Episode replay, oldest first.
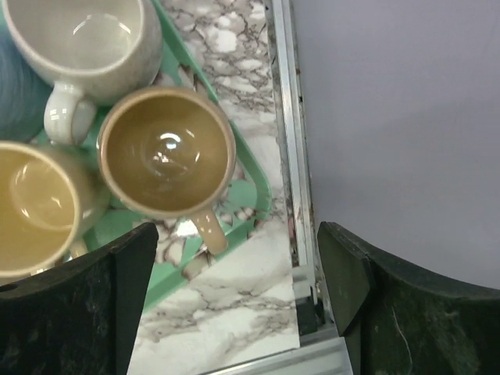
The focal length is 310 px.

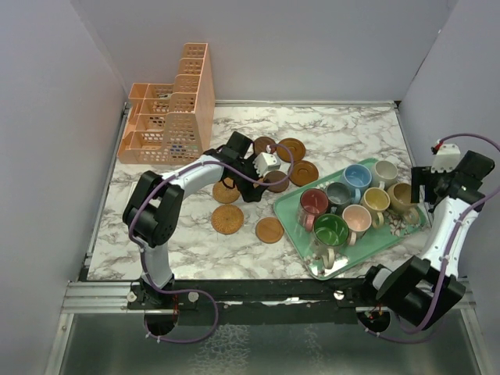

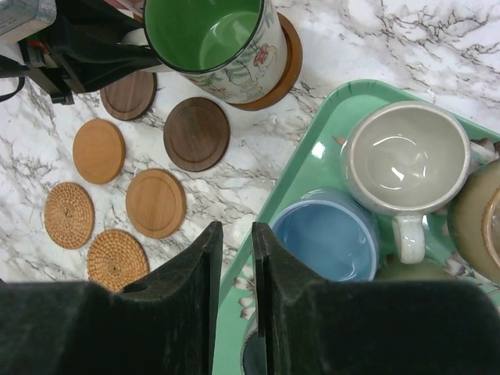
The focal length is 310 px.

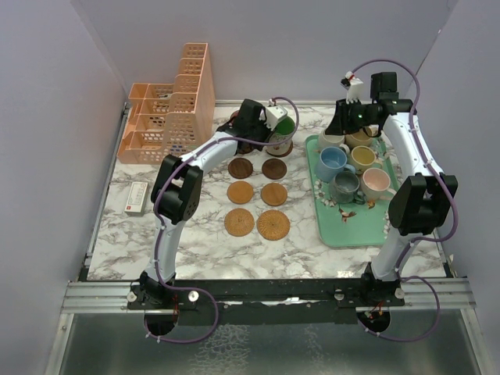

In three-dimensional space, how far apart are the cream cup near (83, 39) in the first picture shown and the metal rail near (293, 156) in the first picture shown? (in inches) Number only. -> 8.7
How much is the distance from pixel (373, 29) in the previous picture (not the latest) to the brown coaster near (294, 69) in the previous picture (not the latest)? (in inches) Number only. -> 3.4
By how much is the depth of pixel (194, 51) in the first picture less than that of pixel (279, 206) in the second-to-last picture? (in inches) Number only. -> 2.1
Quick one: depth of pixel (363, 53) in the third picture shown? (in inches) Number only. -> 12.2
